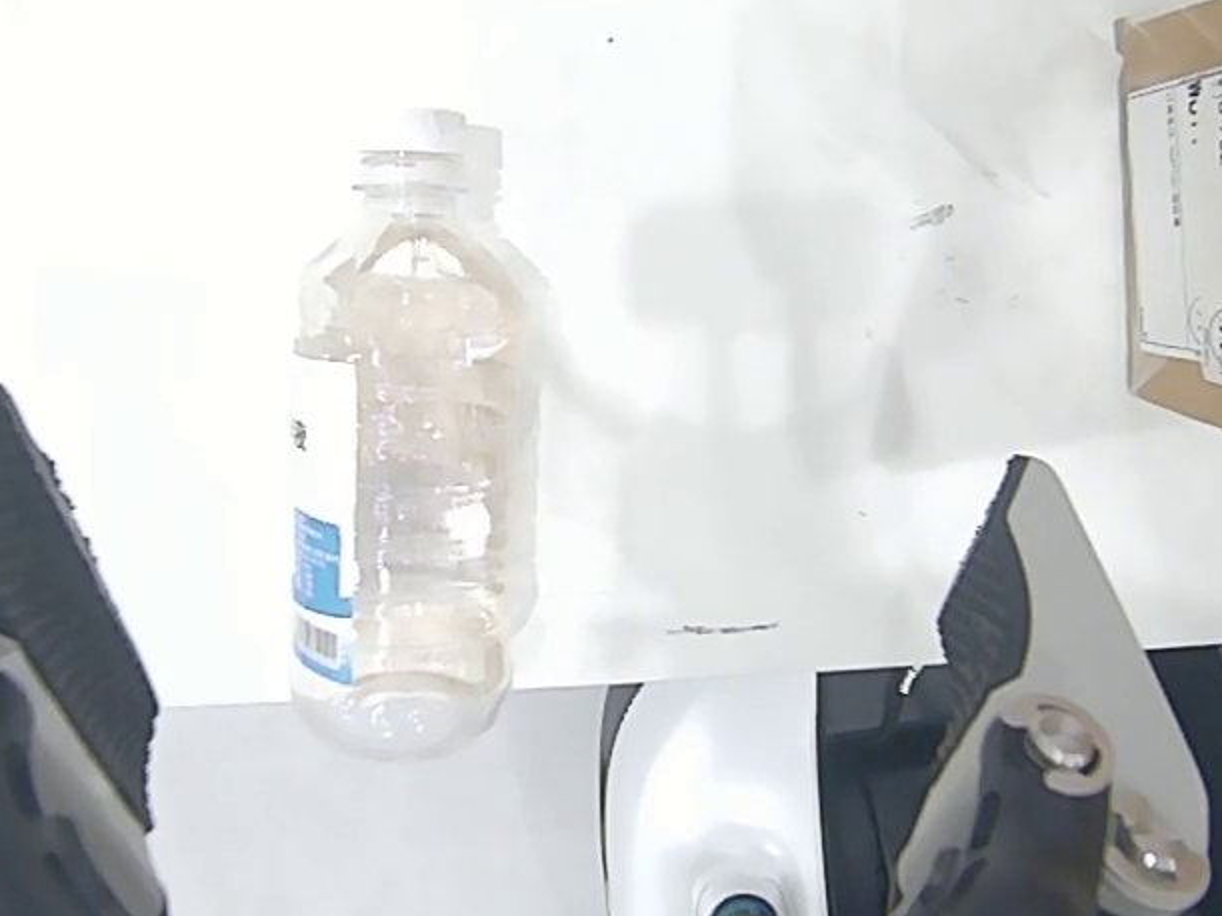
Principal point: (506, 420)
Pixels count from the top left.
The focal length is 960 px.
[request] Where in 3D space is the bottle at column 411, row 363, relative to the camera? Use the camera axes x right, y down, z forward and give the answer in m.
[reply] [-0.031, -0.016, 0.269]
